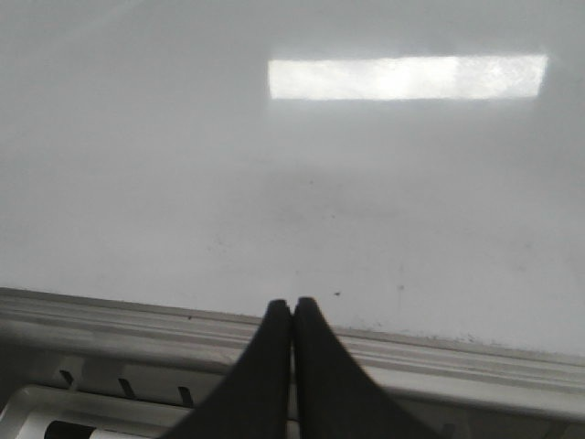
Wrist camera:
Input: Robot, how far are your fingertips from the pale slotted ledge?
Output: 10.0 cm.
